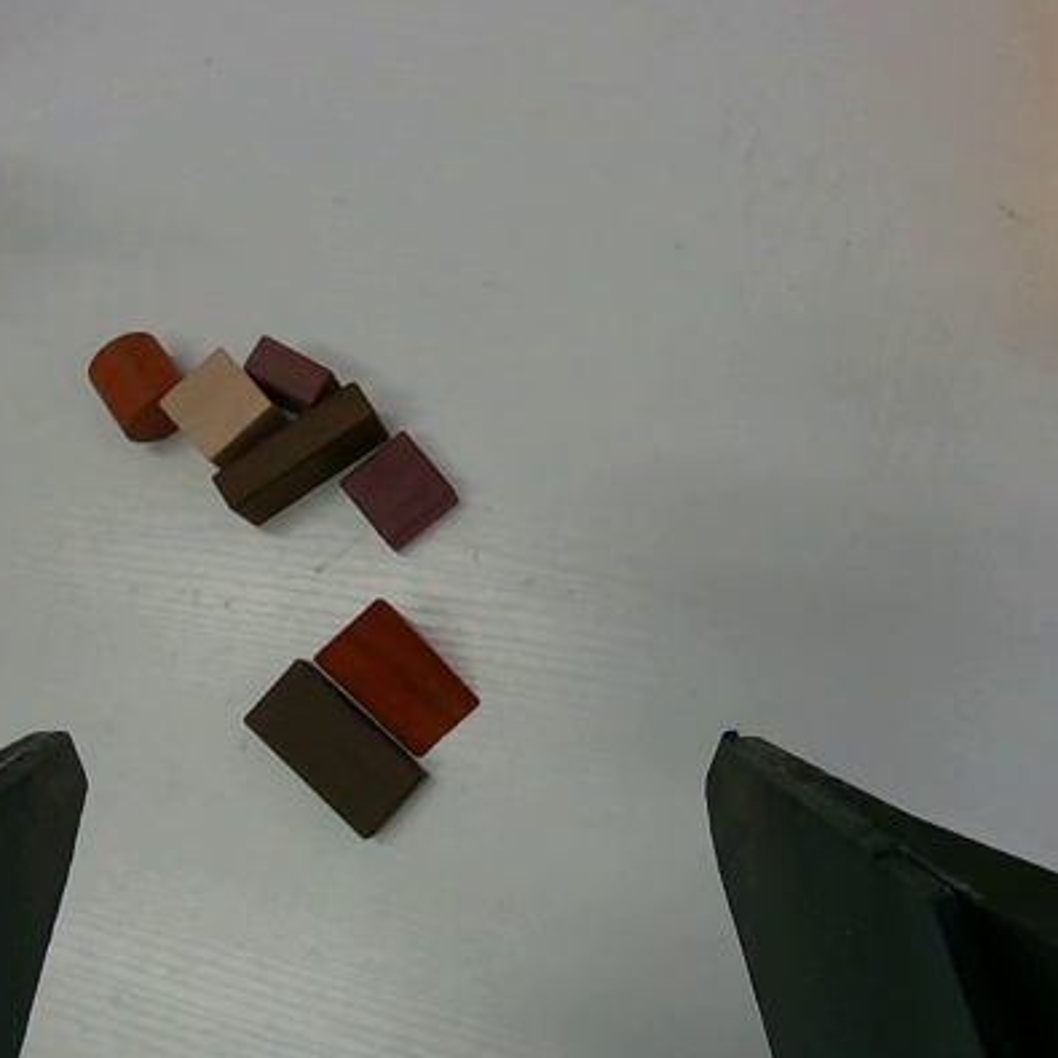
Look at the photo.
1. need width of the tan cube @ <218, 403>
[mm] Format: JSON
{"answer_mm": 30}
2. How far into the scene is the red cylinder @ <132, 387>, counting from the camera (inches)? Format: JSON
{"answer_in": 14.6}
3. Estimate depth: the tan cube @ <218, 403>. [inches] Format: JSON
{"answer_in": 14.3}
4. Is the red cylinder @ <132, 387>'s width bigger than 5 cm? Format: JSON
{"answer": false}
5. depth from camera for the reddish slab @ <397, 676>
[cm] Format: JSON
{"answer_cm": 34.7}
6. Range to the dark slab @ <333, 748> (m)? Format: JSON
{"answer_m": 0.353}
